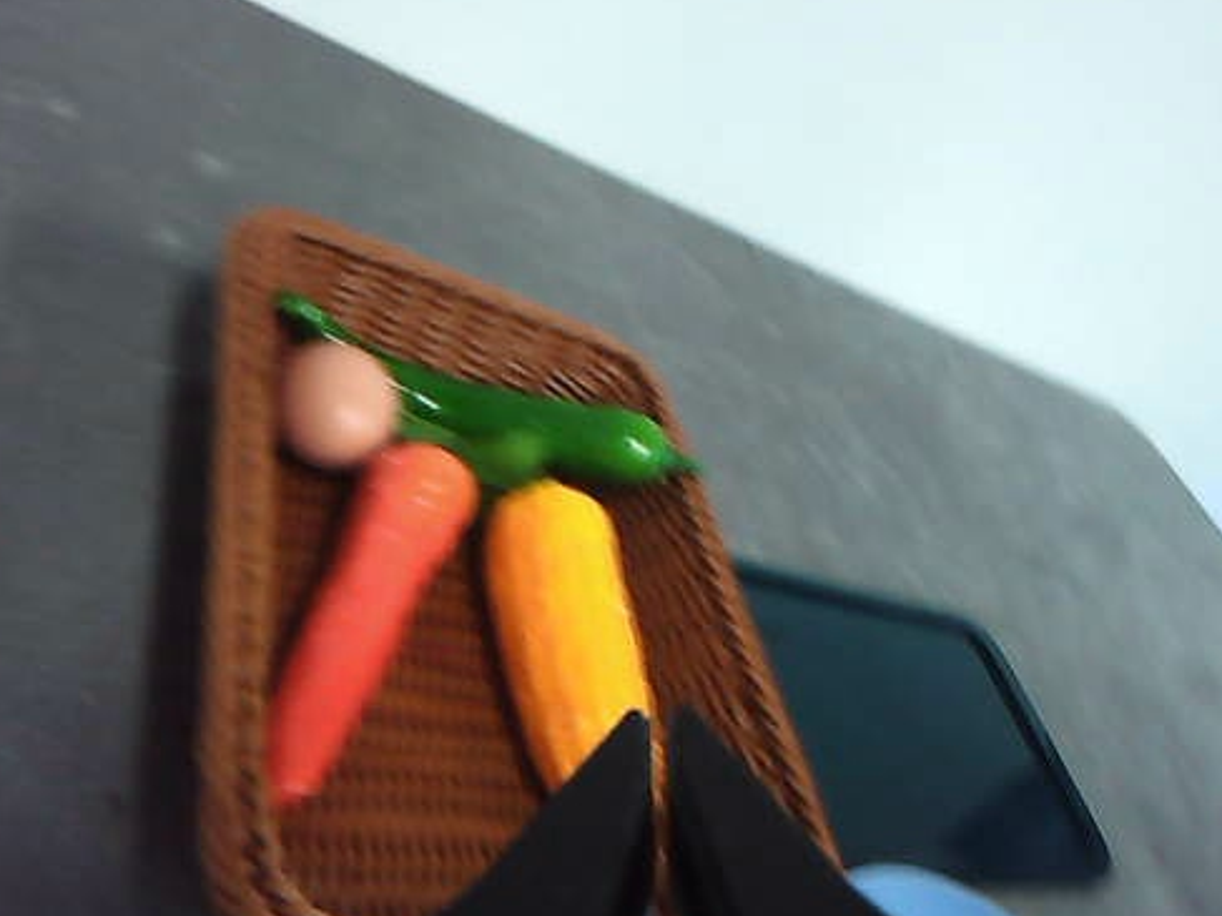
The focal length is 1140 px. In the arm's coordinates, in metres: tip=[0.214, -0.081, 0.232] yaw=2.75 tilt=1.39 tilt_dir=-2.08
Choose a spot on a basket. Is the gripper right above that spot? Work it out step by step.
Basket: pixel (254, 613)
Where the gripper would land: below the image
Offset right in the image ≈ -0.038 m
Offset up in the image ≈ 0.141 m
Image right, in the arm's axes = (cos(yaw), sin(yaw)) = (cos(2.75), sin(2.75)) = (-0.924, 0.382)
Image up, in the arm's axes = (-sin(yaw), cos(yaw)) = (-0.382, -0.924)
Move = offset right · image right + offset up · image up = -0.038 · (-0.924, 0.382) + 0.141 · (-0.382, -0.924) = (-0.019, -0.145) m
Target = tip + move = (0.214, -0.081) + (-0.019, -0.145) = (0.195, -0.226) m
Length of the move = √((-0.019)² + (-0.145)²) = 0.146 m
Lined up (within 0.02 m)? 0.146 ≥ 0.02, so no
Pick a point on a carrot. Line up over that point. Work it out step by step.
Carrot: pixel (365, 613)
Where the gripper would land: below the image
Offset right in the image ≈ -0.007 m
Offset up in the image ≈ 0.182 m
Image right, in the arm's axes = (cos(yaw), sin(yaw)) = (cos(2.75), sin(2.75)) = (-0.924, 0.382)
Image up, in the arm's axes = (-sin(yaw), cos(yaw)) = (-0.382, -0.924)
Move = offset right · image right + offset up · image up = -0.007 · (-0.924, 0.382) + 0.182 · (-0.382, -0.924) = (-0.063, -0.171) m
Target = tip + move = (0.214, -0.081) + (-0.063, -0.171) = (0.151, -0.252) m
Length of the move = √((-0.063)² + (-0.171)²) = 0.182 m
Lined up already (within 0.02 m)? 0.182 ≥ 0.02, so no
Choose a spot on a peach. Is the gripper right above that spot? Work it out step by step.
Peach: pixel (340, 402)
Where the gripper would land: below the image
Offset right in the image ≈ -0.041 m
Offset up in the image ≈ 0.262 m
Image right, in the arm's axes = (cos(yaw), sin(yaw)) = (cos(2.75), sin(2.75)) = (-0.924, 0.382)
Image up, in the arm's axes = (-sin(yaw), cos(yaw)) = (-0.382, -0.924)
Move = offset right · image right + offset up · image up = -0.041 · (-0.924, 0.382) + 0.262 · (-0.382, -0.924) = (-0.062, -0.258) m
Target = tip + move = (0.214, -0.081) + (-0.062, -0.258) = (0.152, -0.339) m
Length of the move = √((-0.062)² + (-0.258)²) = 0.265 m
Lined up (within 0.02 m)? 0.265 ≥ 0.02, so no
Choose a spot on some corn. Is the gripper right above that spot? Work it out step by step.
Corn: pixel (563, 623)
Where the gripper would land: below the image
Offset right in the image ≈ 0.054 m
Offset up in the image ≈ 0.204 m
Image right, in the arm's axes = (cos(yaw), sin(yaw)) = (cos(2.75), sin(2.75)) = (-0.924, 0.382)
Image up, in the arm's axes = (-sin(yaw), cos(yaw)) = (-0.382, -0.924)
Move = offset right · image right + offset up · image up = 0.054 · (-0.924, 0.382) + 0.204 · (-0.382, -0.924) = (-0.128, -0.168) m
Target = tip + move = (0.214, -0.081) + (-0.128, -0.168) = (0.086, -0.249) m
Length of the move = √((-0.128)² + (-0.168)²) = 0.211 m
Lined up (within 0.02 m)? 0.211 ≥ 0.02, so no
